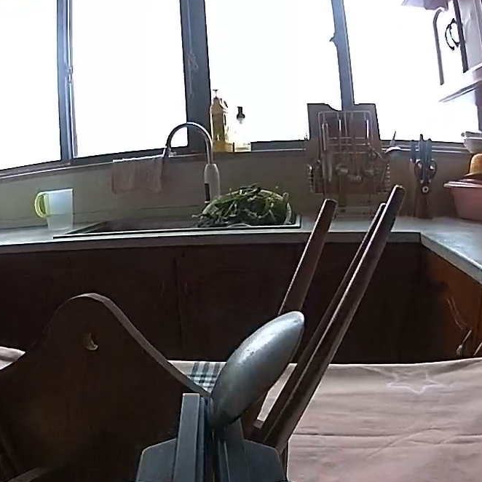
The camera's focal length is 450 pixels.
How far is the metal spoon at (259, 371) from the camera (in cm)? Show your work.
Physical span ≈ 1.3 cm
Opposite edges: (233, 352), (274, 383)
Span in the image = √((274 − 233)² + (383 − 352)²) = 51 px
Depth = focal length × physical span / span in the image = 450 × 1.3 / 51 = 11.5 cm
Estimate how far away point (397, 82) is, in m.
1.699
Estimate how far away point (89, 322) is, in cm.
15.7
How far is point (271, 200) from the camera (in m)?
1.459
